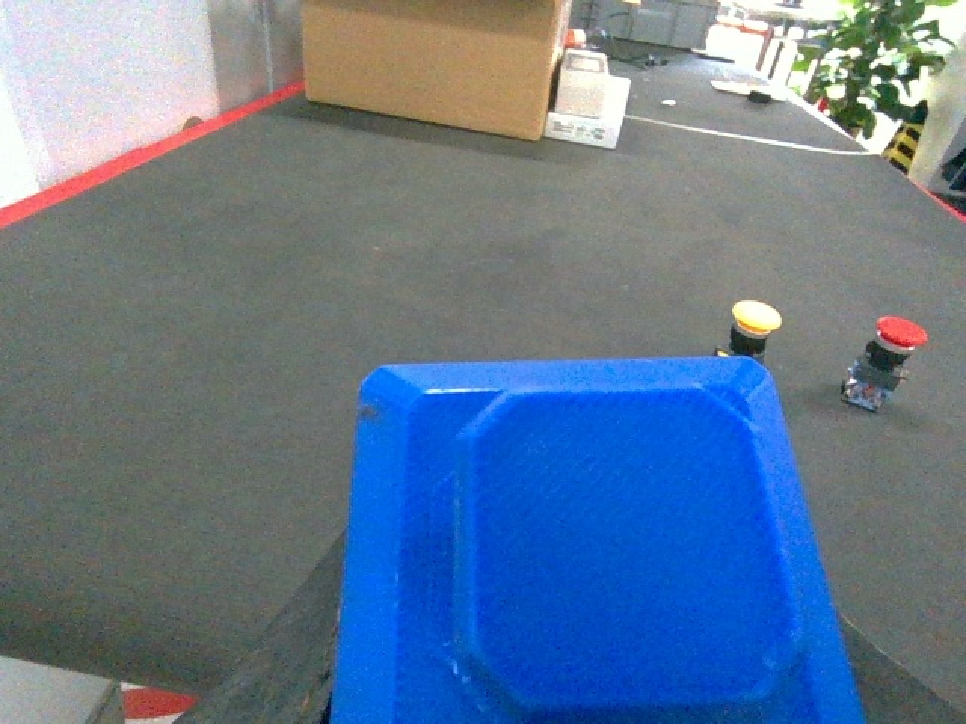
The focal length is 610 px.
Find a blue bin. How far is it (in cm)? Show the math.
Position in the image: (581, 542)
Endpoints: (349, 540), (814, 540)
Size in the image = 814 - 349 = 465 px
Actual size: about 4.9 cm
Depth = focal length * actual size / size in the image = 610 * 4.9 / 465 = 6.4 cm
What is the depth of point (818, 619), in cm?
6.4
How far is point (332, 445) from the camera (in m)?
0.441
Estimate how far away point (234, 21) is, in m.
1.062
